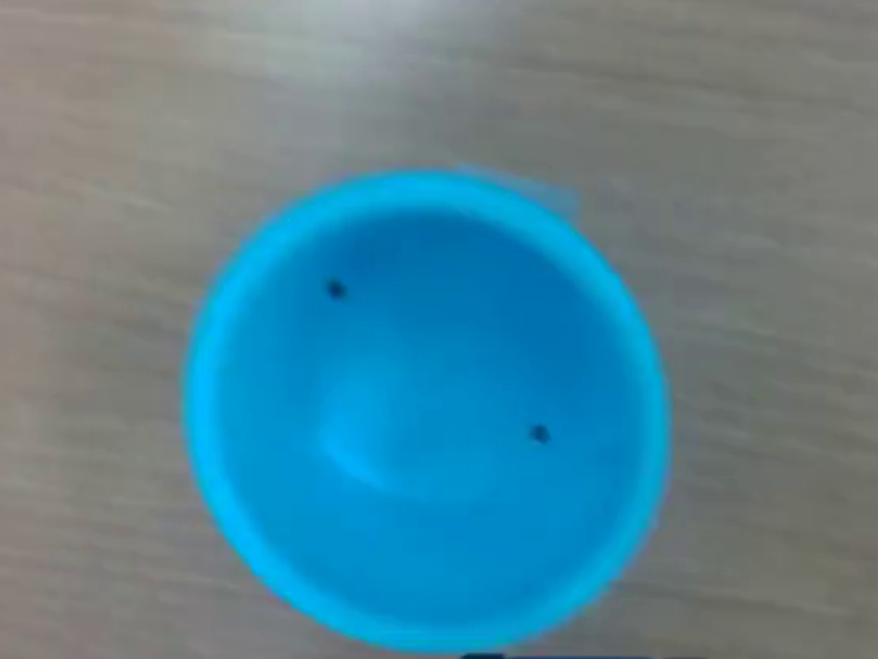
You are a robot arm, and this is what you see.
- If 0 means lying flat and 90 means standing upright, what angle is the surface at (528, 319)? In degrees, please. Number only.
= 16
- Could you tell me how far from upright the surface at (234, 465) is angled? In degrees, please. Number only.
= 3
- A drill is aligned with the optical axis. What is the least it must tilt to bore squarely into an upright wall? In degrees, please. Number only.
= 79
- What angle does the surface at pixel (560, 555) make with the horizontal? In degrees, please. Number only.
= 80
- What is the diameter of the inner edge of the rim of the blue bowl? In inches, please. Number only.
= 4
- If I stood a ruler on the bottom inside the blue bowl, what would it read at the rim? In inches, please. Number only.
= 3
